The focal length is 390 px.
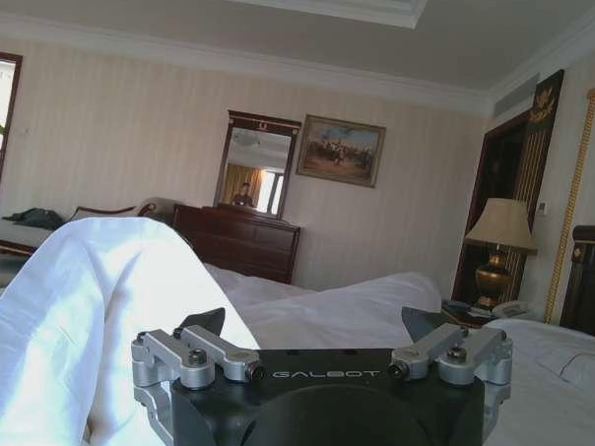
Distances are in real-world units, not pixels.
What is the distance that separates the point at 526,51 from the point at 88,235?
11.045 ft

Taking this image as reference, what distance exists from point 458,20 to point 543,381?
2356 mm

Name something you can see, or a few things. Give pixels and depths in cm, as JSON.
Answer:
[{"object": "duvet hump", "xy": [86, 311], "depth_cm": 37.2}]

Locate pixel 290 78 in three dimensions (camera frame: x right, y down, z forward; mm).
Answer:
(-76, -1418, 3804)

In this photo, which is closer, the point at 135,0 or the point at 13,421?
the point at 13,421

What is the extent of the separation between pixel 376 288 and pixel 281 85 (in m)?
3.076

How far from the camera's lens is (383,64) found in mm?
3501

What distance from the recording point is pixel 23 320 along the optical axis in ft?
1.087

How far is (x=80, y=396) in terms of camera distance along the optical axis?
12.37 inches

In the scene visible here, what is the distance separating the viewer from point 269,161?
148.79 inches

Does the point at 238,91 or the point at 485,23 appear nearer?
the point at 485,23

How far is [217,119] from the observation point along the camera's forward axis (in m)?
3.848

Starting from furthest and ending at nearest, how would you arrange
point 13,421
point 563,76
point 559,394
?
point 563,76 → point 559,394 → point 13,421

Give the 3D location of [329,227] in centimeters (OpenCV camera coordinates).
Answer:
(30.6, 4.8, 377.3)

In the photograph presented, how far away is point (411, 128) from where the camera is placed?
3.729m

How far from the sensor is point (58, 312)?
1.167 ft

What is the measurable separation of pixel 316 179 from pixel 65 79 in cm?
277.5

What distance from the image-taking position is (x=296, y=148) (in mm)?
3792
